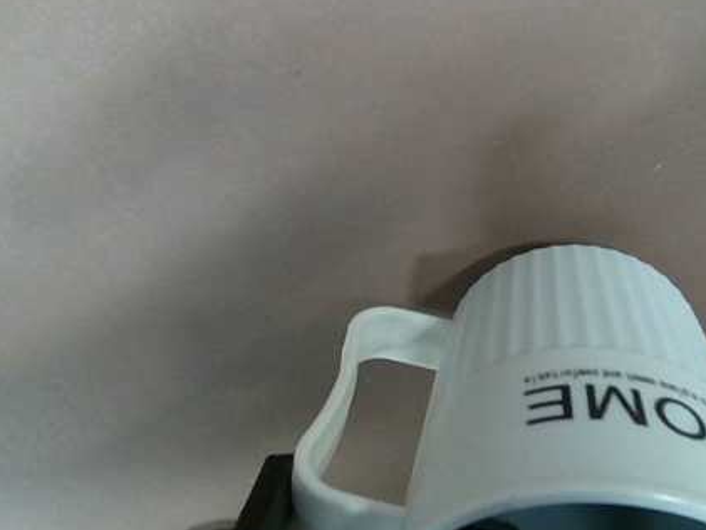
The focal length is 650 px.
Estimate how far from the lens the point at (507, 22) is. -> ~172 millimeters
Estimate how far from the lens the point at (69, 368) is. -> ~265 millimeters
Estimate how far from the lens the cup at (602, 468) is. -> ~112 millimeters
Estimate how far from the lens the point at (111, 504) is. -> ~300 millimeters
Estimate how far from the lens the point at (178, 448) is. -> ~275 millimeters
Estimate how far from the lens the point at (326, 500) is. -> ~140 millimeters
